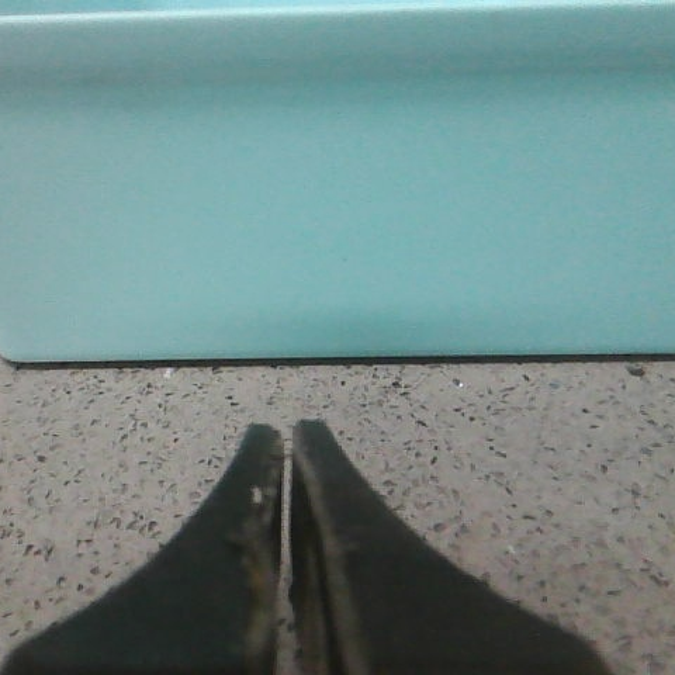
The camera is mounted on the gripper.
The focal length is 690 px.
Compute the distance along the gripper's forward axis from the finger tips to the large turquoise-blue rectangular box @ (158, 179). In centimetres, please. approximately 7.9 cm
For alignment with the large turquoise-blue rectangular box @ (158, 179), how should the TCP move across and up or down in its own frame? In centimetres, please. left: 3.0 cm, up: 4.1 cm
